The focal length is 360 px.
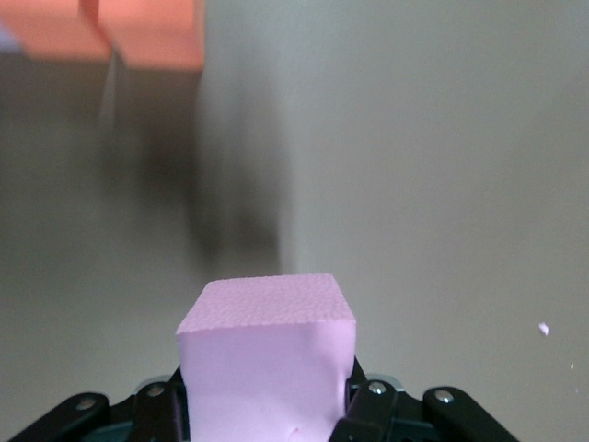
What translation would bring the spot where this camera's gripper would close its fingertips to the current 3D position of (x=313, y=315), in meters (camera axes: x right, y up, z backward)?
(0.016, 0.028, 0.043)

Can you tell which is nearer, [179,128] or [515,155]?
[179,128]

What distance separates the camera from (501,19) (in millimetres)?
334

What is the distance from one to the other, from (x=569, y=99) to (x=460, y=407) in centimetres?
36.7

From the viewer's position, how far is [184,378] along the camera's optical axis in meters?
0.119

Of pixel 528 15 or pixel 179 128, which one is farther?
pixel 528 15

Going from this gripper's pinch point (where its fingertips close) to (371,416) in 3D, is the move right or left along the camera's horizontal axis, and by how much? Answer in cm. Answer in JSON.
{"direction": "right", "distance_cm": 3.1}

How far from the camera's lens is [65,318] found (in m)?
0.269

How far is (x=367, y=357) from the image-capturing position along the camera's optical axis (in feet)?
0.992

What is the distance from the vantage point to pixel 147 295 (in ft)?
0.916

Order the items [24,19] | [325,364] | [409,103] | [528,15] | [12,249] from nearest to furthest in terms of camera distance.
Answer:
[325,364] → [24,19] → [12,249] → [409,103] → [528,15]

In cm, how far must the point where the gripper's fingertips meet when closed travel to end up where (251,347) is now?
5.3

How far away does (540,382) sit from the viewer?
1.067ft

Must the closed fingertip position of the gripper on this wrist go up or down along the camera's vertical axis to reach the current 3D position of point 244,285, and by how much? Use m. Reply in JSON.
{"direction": "up", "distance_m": 0.032}

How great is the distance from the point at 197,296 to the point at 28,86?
209 mm

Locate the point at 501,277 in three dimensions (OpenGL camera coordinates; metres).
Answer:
(0.187, -0.050, -0.324)

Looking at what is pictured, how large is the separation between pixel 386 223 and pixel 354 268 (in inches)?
1.89

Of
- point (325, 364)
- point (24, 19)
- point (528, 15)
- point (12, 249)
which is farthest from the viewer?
point (528, 15)

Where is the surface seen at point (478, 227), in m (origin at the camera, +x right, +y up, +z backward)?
(0.165, -0.005, -0.322)

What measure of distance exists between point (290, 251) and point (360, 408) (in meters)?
0.199

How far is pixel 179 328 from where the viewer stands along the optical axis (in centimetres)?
11.6

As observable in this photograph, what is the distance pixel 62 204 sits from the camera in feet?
0.893

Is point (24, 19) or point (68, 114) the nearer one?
point (24, 19)

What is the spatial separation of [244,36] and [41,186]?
0.201 m

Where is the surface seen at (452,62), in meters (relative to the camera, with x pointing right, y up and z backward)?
(0.143, 0.148, -0.325)

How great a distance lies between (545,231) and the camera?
332 millimetres

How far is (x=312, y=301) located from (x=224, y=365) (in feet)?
0.129
